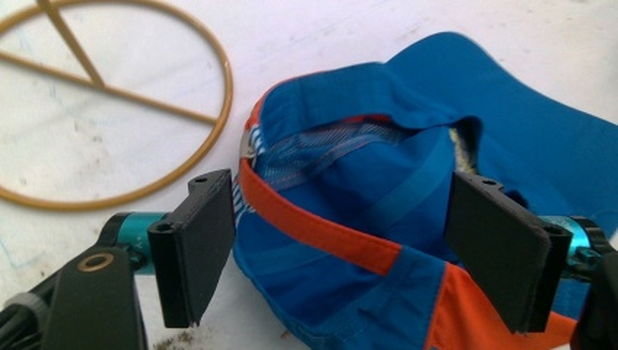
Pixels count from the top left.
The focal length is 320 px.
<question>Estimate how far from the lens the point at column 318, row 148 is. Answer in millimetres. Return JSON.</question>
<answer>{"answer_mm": 182}</answer>
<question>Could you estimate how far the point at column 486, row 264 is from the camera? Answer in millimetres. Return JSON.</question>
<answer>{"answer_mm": 82}</answer>
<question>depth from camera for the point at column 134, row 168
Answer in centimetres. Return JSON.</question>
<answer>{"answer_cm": 18.4}</answer>
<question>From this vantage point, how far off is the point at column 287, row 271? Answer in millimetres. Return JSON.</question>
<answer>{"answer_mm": 165}</answer>
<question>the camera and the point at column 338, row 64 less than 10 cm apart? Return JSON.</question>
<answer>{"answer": false}</answer>
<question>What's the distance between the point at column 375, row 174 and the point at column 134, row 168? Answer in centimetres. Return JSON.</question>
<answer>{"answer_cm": 13.8}</answer>
